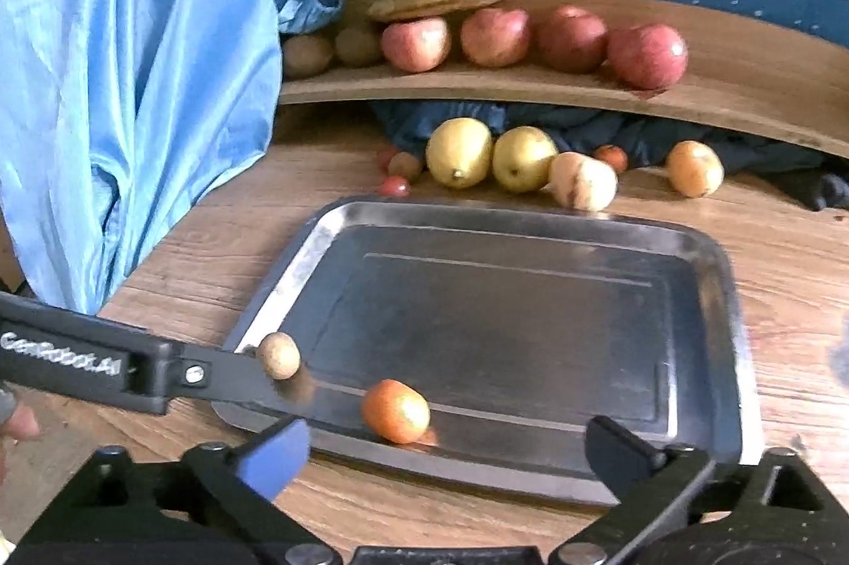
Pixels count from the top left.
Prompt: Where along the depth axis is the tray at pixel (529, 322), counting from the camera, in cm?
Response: 27.6

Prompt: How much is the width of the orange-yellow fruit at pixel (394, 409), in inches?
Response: 1.4

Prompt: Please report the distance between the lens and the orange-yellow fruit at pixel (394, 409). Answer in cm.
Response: 21.9

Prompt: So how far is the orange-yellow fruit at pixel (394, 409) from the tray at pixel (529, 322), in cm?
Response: 10.2

